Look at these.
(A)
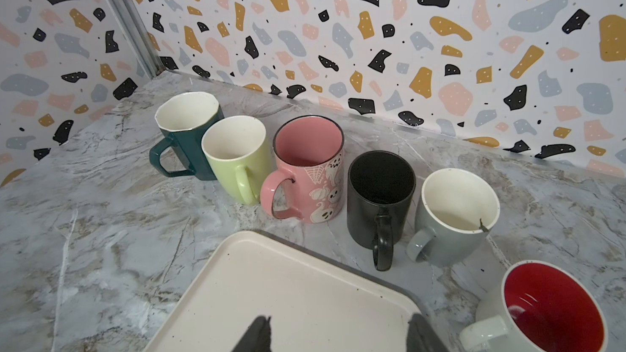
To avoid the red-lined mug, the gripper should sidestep left.
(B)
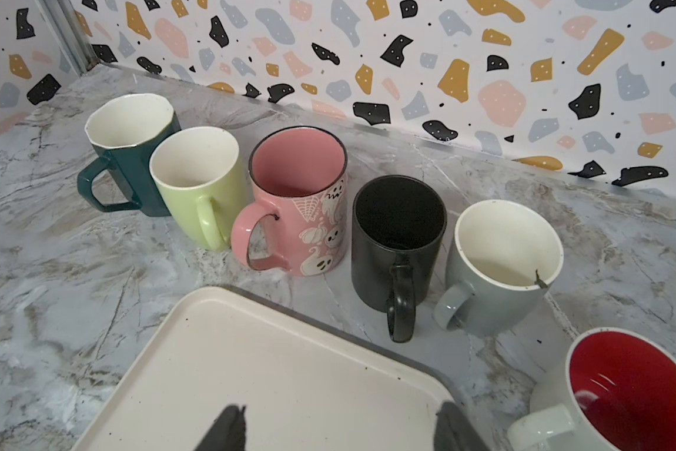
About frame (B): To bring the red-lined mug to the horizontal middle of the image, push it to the left.
